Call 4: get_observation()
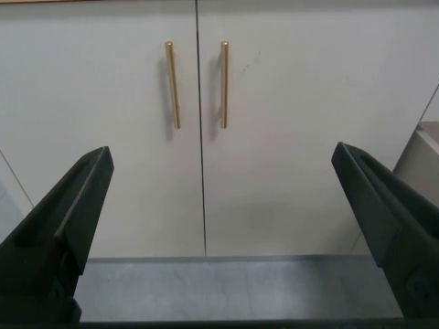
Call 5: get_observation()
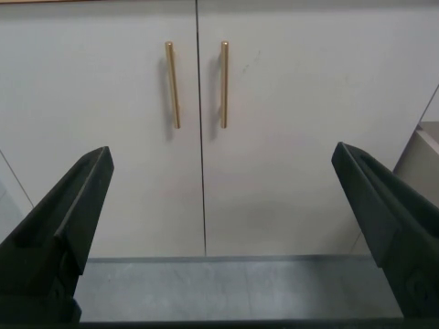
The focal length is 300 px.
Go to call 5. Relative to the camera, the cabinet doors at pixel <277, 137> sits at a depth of 50.2 centimeters.
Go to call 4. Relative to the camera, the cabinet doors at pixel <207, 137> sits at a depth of 49.1 centimeters.
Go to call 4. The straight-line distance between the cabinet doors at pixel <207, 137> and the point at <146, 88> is 12.4 centimeters.
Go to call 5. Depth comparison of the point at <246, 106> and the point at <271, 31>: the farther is the point at <246, 106>.
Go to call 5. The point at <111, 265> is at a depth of 83.0 centimeters.
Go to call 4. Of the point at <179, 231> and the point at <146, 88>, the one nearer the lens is the point at <146, 88>.
